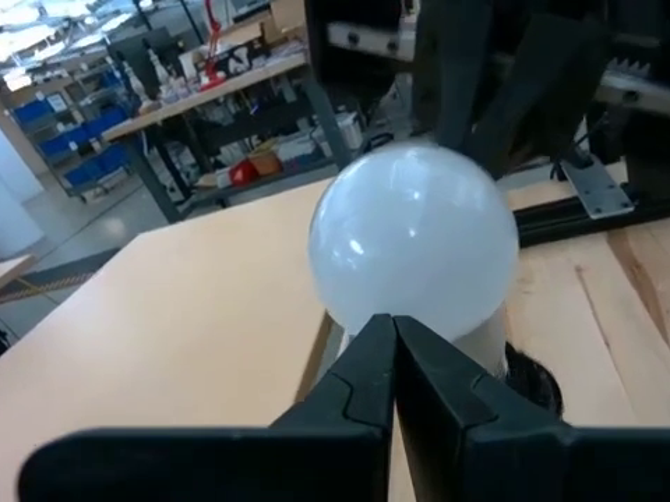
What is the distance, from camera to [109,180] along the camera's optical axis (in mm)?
5398

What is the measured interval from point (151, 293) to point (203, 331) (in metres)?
0.259

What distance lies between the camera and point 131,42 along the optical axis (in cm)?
246.2

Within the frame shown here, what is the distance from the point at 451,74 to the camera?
16.2cm

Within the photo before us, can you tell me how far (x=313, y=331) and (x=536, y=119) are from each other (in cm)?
47.0

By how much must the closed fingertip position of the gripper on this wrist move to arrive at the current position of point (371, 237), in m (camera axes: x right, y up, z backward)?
(-0.005, 0.024, -0.013)

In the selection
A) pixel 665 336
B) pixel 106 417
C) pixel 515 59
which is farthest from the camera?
pixel 106 417

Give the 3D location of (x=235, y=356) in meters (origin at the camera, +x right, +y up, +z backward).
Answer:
(-0.133, -0.142, -0.611)

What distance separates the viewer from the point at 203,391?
1.877 feet

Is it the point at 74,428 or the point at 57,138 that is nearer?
the point at 74,428

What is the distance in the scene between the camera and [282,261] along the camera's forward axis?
80.7 centimetres

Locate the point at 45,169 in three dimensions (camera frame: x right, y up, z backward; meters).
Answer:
(-3.250, 0.916, -5.179)

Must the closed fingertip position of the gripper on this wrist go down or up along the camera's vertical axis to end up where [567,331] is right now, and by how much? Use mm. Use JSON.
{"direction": "down", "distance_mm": 59}

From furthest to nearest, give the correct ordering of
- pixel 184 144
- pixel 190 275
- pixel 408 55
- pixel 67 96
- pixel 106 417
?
pixel 67 96
pixel 184 144
pixel 190 275
pixel 106 417
pixel 408 55

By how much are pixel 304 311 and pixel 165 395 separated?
0.696 ft

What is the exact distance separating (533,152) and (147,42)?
2.786 meters

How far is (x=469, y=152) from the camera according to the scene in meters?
0.152

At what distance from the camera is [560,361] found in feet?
1.335

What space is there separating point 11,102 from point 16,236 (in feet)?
5.896

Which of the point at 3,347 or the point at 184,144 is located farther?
the point at 184,144

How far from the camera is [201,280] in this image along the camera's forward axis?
2.847 feet

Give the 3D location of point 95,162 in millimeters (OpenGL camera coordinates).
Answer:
(-2773, 1028, -5339)

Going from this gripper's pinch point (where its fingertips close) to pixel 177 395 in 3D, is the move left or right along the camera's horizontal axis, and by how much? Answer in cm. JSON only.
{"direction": "left", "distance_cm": 21.6}

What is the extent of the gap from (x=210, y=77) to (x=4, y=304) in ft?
8.190

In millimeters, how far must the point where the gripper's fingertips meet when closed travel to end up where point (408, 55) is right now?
142

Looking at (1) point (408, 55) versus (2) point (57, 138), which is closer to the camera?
(1) point (408, 55)

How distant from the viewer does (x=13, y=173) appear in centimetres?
463.9
